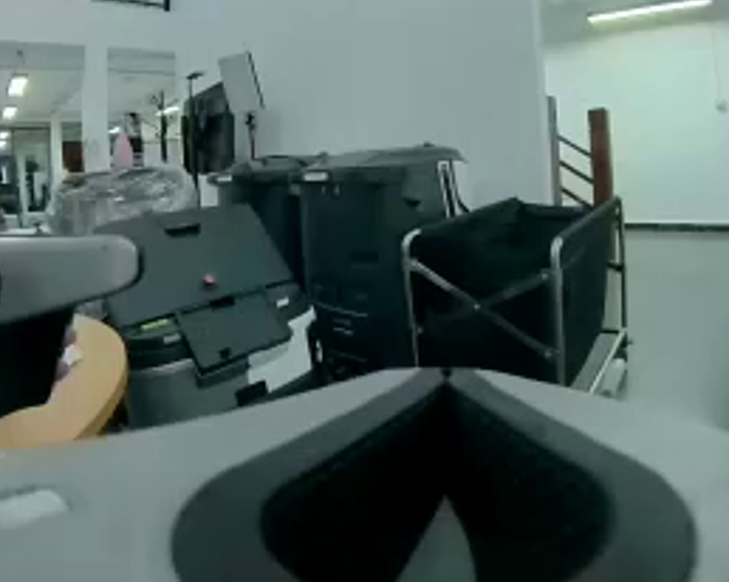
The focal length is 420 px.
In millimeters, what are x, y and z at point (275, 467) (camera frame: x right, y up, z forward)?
(-16, -32, 79)

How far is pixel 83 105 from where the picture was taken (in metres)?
3.66

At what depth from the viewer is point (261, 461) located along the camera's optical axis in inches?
3.17

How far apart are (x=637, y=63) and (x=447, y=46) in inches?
113.90

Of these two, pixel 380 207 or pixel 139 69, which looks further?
pixel 139 69

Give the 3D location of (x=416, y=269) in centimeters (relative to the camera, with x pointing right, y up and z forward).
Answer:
(15.7, 6.1, 131.5)

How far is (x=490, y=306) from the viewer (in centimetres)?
118.9

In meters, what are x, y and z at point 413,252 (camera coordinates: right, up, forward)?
(0.151, 0.115, 1.331)

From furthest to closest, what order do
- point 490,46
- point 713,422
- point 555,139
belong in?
1. point 555,139
2. point 490,46
3. point 713,422

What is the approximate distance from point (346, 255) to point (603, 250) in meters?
0.94

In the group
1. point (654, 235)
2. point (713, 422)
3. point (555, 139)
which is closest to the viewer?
point (713, 422)

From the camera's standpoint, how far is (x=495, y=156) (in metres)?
1.86

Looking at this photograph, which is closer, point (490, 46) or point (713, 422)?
point (713, 422)

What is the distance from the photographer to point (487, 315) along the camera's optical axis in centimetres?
119.9

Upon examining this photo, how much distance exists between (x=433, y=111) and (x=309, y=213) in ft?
2.81

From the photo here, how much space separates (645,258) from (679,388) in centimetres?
186.1

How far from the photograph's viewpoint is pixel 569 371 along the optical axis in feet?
4.25

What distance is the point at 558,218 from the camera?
172.8 cm

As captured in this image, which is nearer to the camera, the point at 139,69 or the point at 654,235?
the point at 654,235

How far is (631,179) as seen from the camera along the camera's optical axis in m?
3.71

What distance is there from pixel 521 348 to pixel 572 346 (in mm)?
224

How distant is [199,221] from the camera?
129.6 cm

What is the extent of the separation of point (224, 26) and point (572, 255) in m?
3.35
